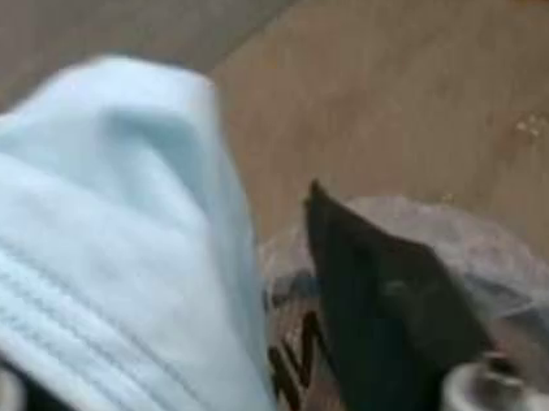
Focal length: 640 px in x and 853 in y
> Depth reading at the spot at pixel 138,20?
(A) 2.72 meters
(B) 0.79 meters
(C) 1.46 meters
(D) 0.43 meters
(C)
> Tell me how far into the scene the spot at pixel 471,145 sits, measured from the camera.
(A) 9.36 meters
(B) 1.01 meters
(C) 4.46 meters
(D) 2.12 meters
(B)
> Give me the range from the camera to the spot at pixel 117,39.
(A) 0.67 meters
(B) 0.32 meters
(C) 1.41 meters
(C)
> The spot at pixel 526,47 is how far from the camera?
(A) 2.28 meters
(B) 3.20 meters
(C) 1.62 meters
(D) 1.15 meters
(D)
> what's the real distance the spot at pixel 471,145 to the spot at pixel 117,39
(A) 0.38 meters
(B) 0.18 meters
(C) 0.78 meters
(C)
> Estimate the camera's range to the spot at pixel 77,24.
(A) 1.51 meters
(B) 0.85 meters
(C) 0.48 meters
(A)
